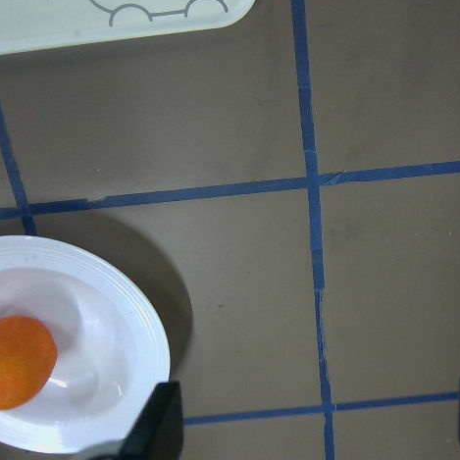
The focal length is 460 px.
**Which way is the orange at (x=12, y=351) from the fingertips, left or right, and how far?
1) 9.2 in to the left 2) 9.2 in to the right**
1

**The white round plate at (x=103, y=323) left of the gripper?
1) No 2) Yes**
2

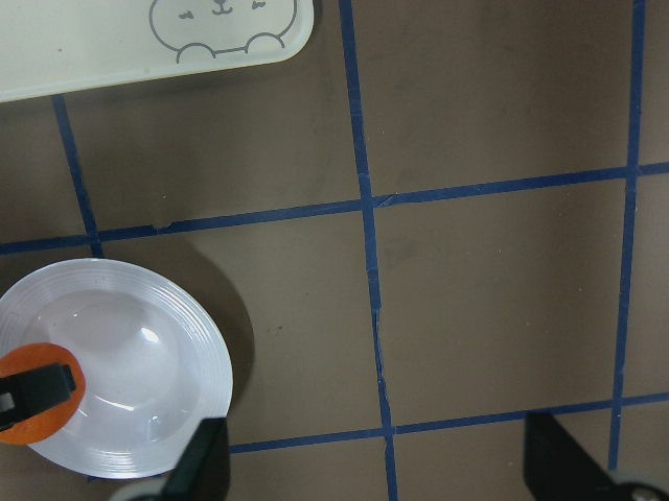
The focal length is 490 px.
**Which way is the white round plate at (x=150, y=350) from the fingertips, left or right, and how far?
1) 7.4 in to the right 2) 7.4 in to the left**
2

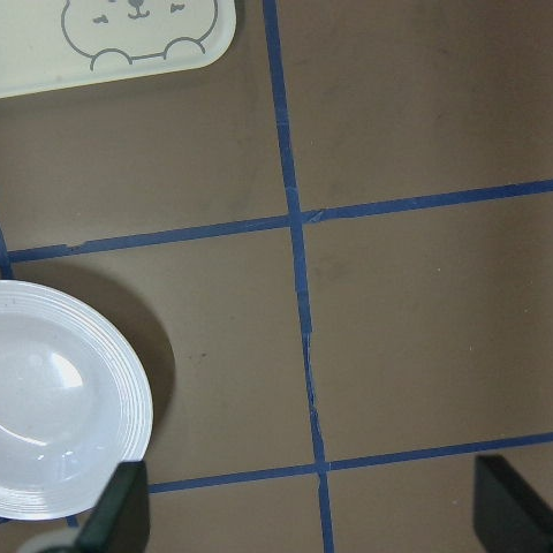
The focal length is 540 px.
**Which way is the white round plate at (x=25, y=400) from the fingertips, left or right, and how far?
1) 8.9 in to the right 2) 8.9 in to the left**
2

